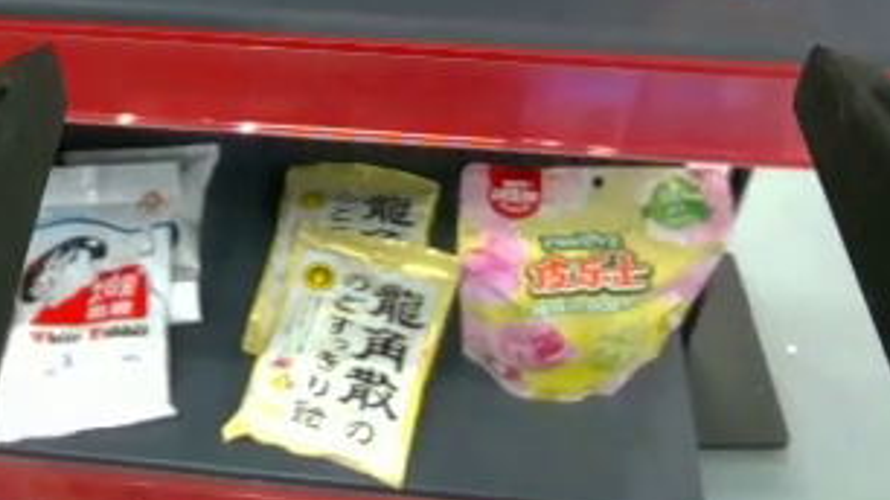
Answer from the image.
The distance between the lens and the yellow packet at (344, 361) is 28.9 inches.
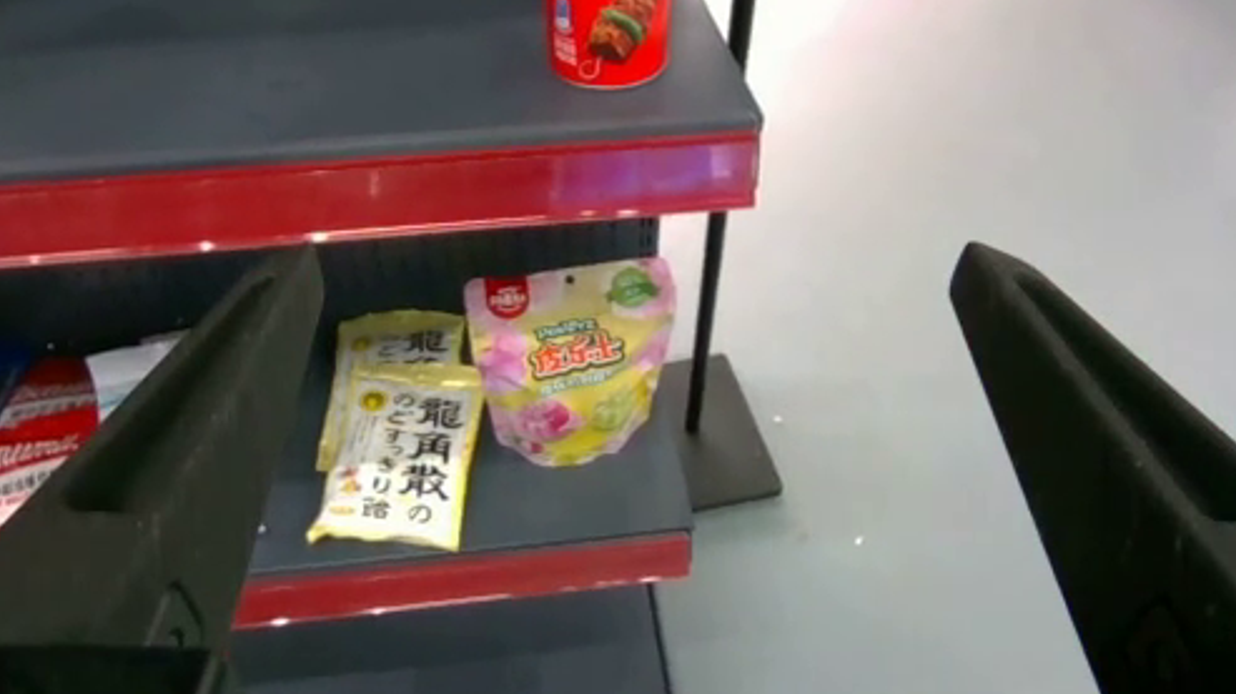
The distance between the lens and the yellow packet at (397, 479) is 30.0 inches.
